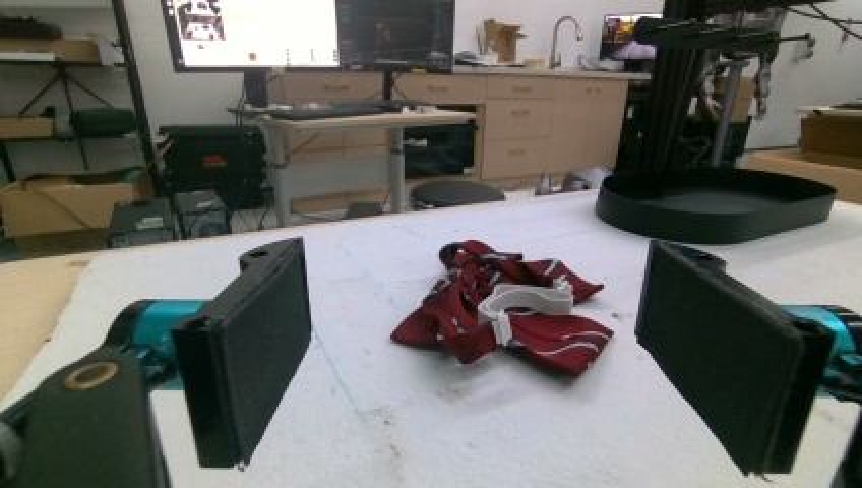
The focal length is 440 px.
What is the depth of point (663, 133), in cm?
52.4
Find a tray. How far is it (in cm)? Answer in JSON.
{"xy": [702, 214], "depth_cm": 38.5}
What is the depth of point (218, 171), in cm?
246.5
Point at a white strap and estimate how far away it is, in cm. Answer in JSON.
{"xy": [549, 299], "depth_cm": 26.1}
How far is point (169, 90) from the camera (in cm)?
252.3
